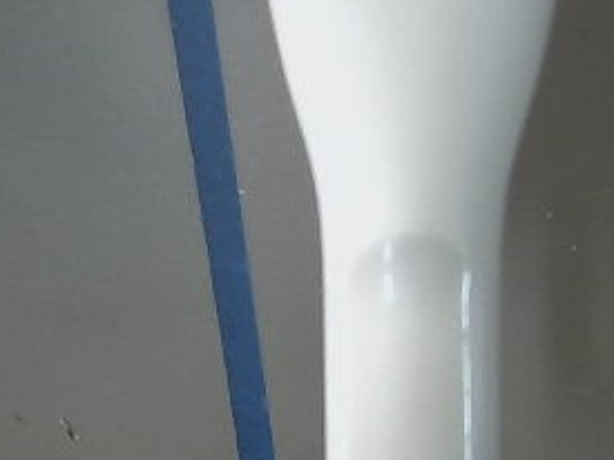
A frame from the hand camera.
[request] Out of the surface at (x=117, y=3) and the surface at (x=378, y=166), which one is the farther away?
[reply] the surface at (x=117, y=3)
[request] How far are the surface at (x=382, y=387) and the surface at (x=432, y=385) from each other, in millimetres?
[reply] 6 millimeters
[request] Camera-to-surface at (x=487, y=161) range, in millimetres?
[reply] 127 millimeters
